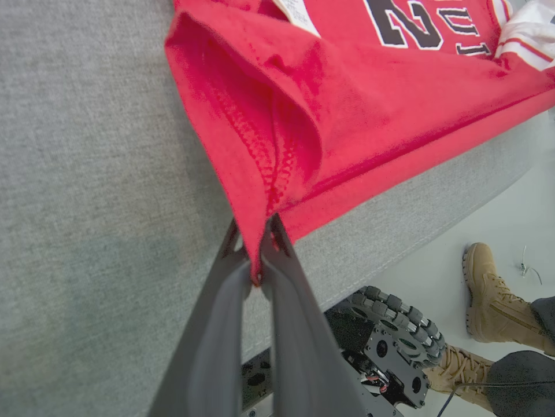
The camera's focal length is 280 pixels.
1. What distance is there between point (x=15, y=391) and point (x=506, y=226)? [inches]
53.4
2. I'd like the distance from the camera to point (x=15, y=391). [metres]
0.082
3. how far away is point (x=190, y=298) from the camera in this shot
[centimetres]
11.6
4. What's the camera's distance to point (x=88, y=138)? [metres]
0.090
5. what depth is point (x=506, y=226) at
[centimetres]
108.3
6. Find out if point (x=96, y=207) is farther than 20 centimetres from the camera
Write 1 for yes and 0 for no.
0
